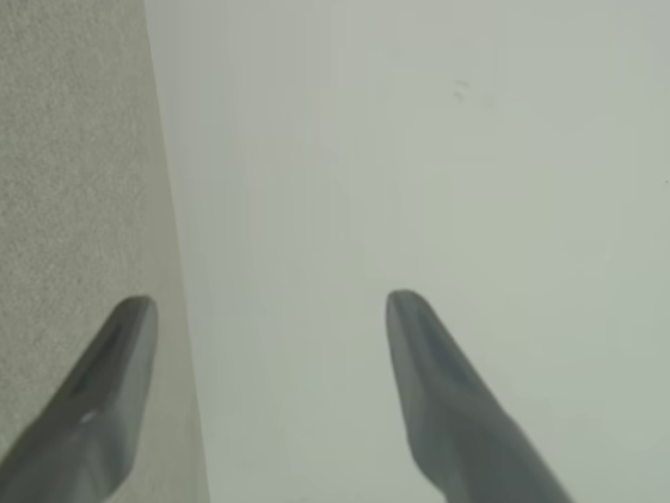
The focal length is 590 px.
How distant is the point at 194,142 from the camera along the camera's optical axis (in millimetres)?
603

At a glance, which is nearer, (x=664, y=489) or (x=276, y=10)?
(x=276, y=10)

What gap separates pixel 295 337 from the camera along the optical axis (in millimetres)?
741

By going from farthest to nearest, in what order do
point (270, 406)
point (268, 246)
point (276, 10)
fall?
point (270, 406)
point (268, 246)
point (276, 10)

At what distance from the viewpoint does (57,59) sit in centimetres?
22.6

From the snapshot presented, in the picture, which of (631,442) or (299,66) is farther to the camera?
(631,442)

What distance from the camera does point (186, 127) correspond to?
593mm

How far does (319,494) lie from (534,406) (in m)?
0.356

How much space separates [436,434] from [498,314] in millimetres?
668

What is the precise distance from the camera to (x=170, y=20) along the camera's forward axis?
21.29 inches

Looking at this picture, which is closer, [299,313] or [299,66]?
[299,66]

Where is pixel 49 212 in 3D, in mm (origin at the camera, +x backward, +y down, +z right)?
(-221, -16, -111)

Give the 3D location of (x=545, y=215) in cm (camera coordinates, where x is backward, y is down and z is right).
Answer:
(-65.1, -3.9, 22.6)

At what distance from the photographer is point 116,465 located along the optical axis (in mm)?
79

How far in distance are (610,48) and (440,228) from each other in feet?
0.774

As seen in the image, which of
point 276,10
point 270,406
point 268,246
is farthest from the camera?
point 270,406

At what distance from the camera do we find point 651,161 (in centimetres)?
61.9

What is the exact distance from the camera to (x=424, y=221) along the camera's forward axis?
652 millimetres

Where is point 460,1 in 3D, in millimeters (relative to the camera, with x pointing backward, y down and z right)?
(-537, -224, 112)

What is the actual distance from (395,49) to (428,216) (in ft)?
0.599

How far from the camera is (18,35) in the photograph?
19.8cm

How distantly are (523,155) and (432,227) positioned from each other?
0.390 feet

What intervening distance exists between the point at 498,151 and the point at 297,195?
0.695 ft
